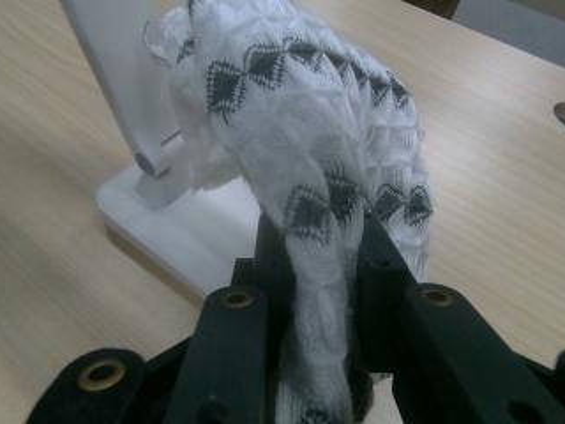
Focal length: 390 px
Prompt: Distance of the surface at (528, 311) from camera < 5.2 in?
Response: No.

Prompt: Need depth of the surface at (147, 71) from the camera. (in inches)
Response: Approx. 6.9 in.

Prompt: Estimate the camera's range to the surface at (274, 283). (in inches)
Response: Approx. 2.9 in.

